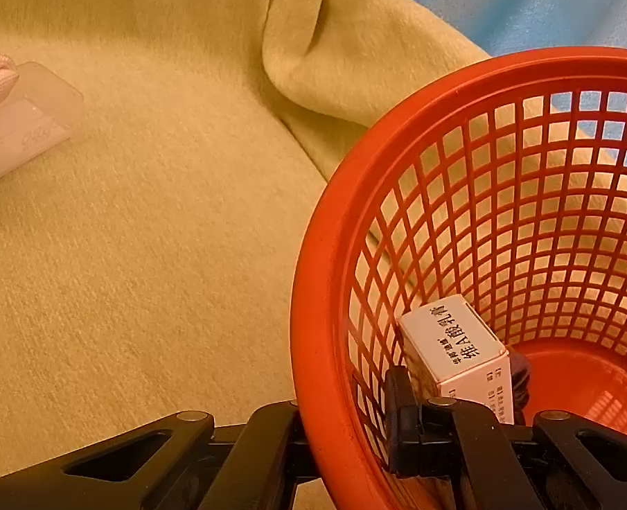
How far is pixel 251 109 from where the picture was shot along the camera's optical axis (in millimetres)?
472

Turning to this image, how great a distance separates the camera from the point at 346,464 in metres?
0.086

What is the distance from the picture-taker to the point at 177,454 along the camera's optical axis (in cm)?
7.6

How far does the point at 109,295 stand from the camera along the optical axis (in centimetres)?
30.3

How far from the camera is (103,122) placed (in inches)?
15.78

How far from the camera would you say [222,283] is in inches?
13.94

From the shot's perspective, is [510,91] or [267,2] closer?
[510,91]

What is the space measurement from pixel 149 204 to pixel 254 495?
33.4 centimetres

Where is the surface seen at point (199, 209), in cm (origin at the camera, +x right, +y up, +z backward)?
(-8.7, 3.4, -38.7)

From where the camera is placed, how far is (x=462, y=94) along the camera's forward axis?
152 millimetres

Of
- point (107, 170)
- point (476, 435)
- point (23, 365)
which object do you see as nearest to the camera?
point (476, 435)

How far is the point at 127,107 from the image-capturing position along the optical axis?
1.369ft

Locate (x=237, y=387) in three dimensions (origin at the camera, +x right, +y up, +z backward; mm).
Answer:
(-45, -77, -298)

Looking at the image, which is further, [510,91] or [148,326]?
[148,326]

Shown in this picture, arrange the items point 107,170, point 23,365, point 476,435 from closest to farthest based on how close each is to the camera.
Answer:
point 476,435 < point 23,365 < point 107,170

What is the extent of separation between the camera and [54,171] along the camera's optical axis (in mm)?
353

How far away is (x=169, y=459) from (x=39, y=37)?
46.5 cm

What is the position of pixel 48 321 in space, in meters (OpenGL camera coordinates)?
(-0.151, -0.036, -0.265)

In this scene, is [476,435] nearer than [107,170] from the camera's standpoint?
Yes

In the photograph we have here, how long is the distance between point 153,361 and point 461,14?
52.7 cm

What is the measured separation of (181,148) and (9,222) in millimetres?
160

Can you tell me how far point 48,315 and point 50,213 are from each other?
9.1cm
